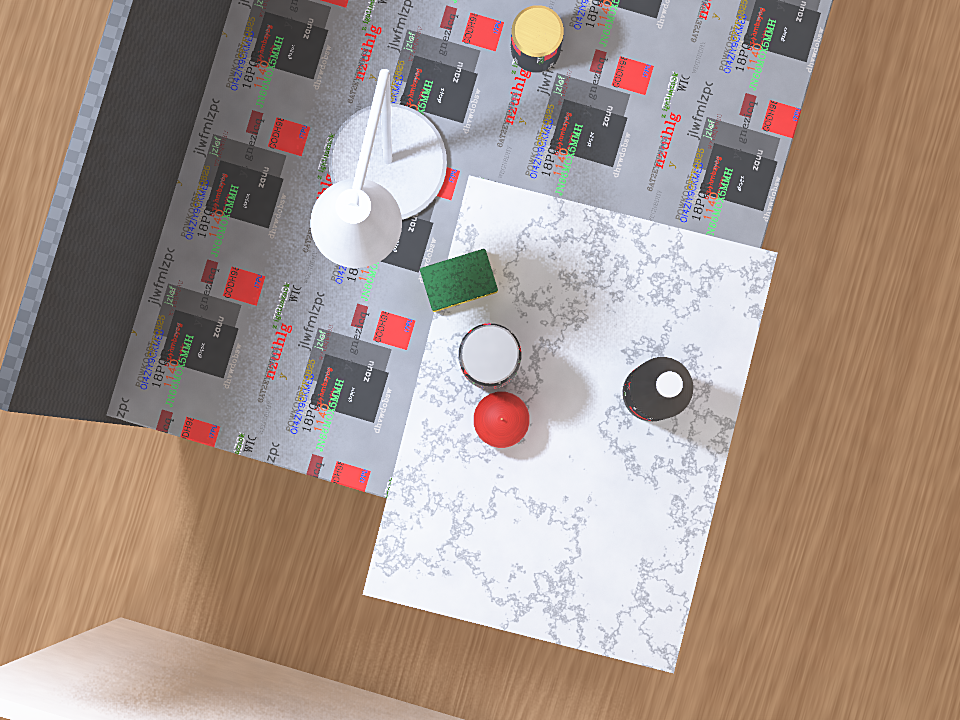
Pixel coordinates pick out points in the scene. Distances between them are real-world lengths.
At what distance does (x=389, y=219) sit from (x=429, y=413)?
43.1cm

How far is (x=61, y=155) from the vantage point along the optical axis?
3.823 m

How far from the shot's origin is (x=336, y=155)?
116.49 inches

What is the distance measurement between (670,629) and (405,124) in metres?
0.744

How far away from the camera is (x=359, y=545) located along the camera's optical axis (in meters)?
3.790

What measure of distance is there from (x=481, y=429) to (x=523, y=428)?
54 millimetres

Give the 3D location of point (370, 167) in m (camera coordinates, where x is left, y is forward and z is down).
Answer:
(0.143, 2.958, -0.252)

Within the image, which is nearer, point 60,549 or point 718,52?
point 718,52

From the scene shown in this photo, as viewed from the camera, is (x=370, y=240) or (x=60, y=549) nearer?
(x=370, y=240)

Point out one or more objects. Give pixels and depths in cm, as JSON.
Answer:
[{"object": "can", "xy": [536, 38], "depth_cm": 286.0}, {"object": "jar", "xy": [489, 356], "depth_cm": 281.4}]

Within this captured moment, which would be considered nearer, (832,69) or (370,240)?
(370,240)

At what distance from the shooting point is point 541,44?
2.860 m

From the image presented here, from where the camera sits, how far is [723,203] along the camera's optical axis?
297.2 centimetres

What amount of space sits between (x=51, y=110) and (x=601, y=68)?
4.018ft

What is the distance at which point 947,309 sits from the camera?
12.486ft

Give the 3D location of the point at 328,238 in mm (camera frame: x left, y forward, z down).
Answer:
(174, 2593, -139)

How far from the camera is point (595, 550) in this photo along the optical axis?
2950 mm

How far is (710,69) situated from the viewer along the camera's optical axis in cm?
298.1
